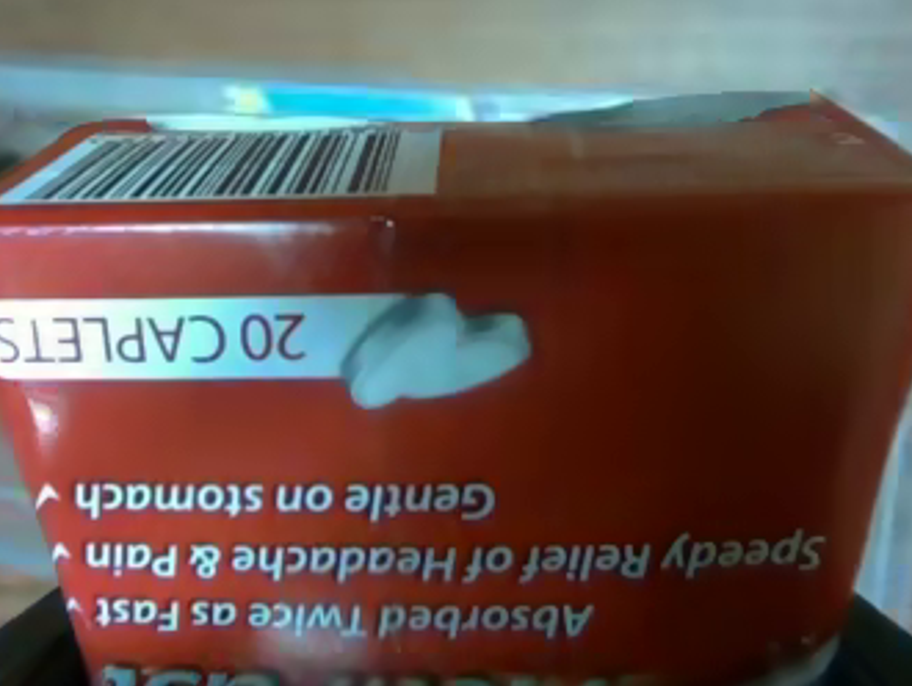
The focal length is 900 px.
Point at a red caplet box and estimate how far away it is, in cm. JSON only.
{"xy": [451, 380], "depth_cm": 5.8}
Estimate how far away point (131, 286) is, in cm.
5.6
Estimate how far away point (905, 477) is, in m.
0.284
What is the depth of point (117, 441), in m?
0.061
